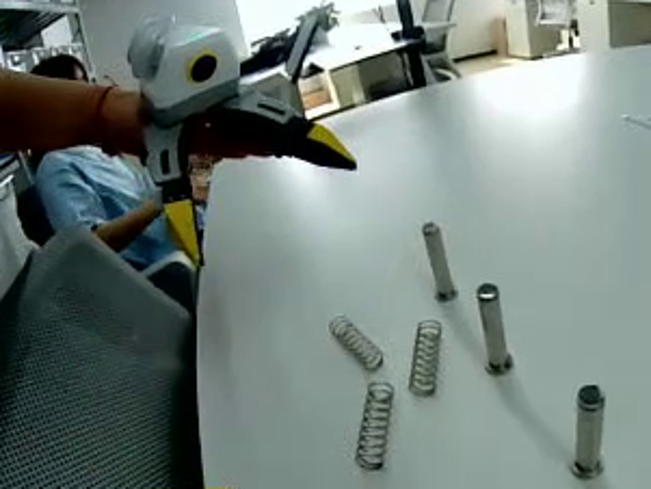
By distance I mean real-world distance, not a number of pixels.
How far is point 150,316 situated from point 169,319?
0.023 meters

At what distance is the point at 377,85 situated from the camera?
269.8 cm

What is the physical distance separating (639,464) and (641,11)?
424.3 cm

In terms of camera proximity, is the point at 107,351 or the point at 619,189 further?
the point at 619,189

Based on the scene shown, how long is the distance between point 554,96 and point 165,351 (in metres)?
0.662

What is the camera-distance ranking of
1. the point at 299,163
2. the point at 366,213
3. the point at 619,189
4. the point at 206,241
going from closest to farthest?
the point at 619,189
the point at 366,213
the point at 206,241
the point at 299,163

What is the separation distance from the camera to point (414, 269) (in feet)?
1.178

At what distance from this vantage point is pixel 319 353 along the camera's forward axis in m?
0.313

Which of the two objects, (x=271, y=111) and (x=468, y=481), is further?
(x=271, y=111)

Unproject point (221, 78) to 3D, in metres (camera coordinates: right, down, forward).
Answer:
(-0.089, -0.128, 0.343)

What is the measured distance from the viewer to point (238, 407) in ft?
0.968

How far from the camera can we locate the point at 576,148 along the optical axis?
462mm

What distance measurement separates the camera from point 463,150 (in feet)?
1.772

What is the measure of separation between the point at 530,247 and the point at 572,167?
0.157 meters

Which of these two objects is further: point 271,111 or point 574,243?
point 271,111

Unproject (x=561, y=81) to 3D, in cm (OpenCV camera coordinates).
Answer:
(40.4, -31.1, 71.8)

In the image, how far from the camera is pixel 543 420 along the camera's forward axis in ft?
0.670

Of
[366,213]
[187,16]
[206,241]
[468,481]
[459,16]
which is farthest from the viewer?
[459,16]

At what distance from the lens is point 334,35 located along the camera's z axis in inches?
124.52

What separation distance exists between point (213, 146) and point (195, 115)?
0.040m

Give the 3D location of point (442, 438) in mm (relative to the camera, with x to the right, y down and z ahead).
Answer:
(57, 102, 221)

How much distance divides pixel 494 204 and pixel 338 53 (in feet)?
2.643

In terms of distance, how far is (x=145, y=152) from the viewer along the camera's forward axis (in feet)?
1.201
